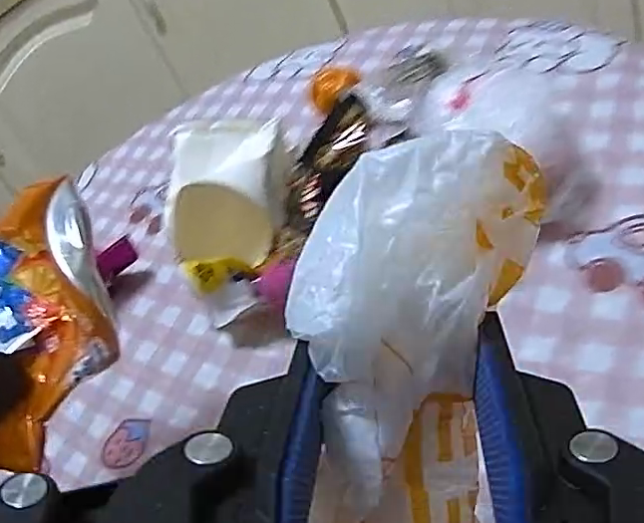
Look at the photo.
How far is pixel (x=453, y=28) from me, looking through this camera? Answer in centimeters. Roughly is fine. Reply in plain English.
Approximately 40 cm.

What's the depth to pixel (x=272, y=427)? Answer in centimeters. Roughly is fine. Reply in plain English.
Looks like 9 cm.

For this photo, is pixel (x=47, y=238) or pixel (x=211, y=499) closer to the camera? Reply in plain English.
Closer: pixel (x=211, y=499)

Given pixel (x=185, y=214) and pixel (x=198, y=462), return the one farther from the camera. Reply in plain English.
Pixel (x=185, y=214) lies farther out.

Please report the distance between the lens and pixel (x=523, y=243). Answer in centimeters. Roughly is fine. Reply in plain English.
Depth: 12 cm.

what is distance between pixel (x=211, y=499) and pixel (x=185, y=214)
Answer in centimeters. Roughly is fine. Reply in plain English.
Looks like 22 cm.

